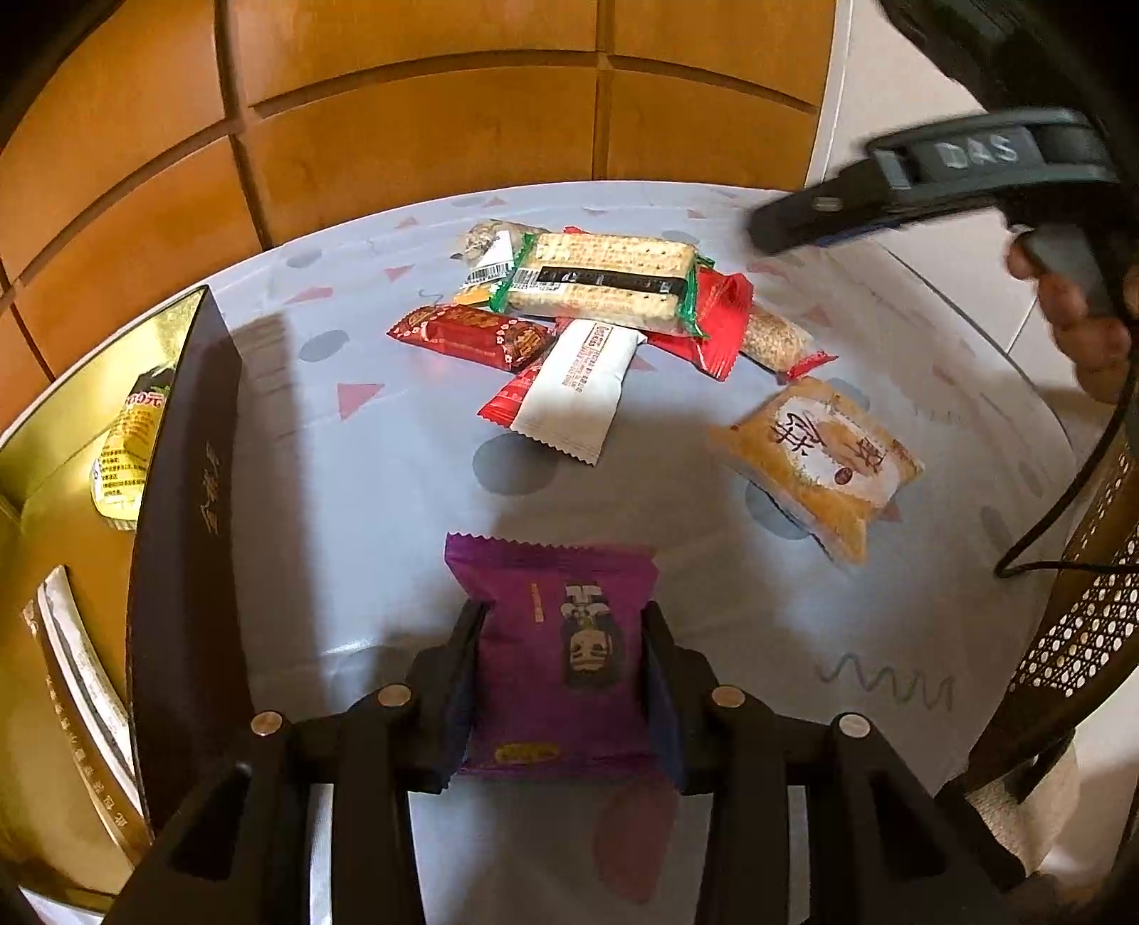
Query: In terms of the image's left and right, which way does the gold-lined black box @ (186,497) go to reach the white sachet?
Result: right
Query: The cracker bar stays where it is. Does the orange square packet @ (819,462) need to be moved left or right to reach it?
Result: left
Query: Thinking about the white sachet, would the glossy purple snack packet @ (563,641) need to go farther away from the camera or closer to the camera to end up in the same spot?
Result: farther
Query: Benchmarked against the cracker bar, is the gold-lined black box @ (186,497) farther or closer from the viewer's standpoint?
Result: closer
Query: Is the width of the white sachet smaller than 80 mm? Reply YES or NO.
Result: YES
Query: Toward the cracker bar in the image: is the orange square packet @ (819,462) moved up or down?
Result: up
